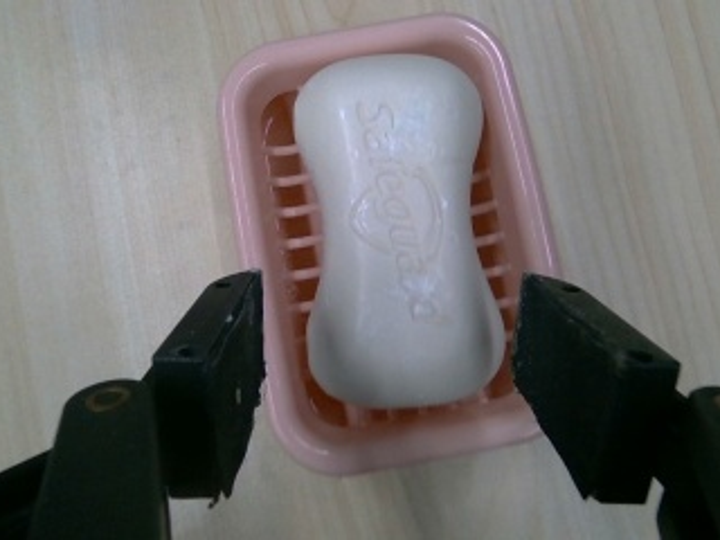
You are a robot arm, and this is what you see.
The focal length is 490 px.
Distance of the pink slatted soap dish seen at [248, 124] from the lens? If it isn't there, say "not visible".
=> Looks like 5.6 in.
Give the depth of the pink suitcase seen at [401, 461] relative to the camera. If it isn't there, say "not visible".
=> not visible
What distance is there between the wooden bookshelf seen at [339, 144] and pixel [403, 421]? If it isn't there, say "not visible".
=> not visible
